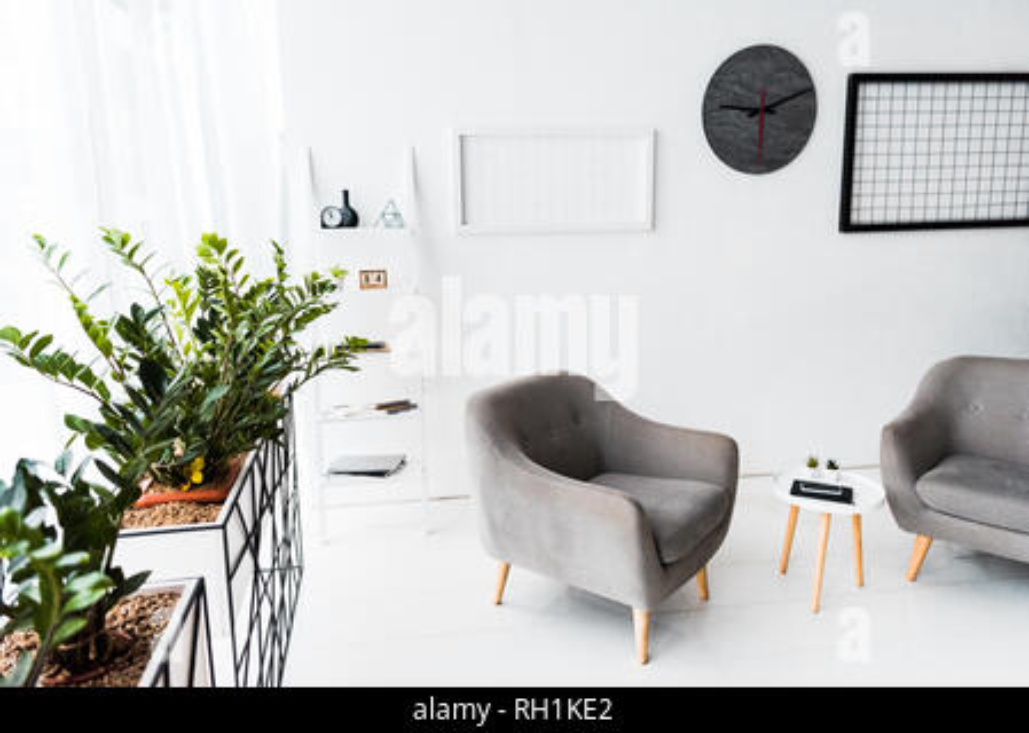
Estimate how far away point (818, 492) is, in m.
2.48
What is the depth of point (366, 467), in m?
3.08
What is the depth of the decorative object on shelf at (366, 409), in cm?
306.7
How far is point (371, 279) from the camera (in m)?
3.15
